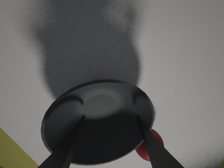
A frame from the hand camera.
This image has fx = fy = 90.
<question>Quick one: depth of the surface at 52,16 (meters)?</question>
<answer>around 0.104 m</answer>
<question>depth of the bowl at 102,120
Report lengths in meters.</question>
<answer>around 0.171 m</answer>
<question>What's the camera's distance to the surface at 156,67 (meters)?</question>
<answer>around 0.157 m</answer>
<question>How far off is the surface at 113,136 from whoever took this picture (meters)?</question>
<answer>around 0.168 m</answer>
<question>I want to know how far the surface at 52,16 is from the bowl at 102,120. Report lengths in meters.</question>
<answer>around 0.164 m</answer>
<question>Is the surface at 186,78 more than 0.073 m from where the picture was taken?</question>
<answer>yes</answer>
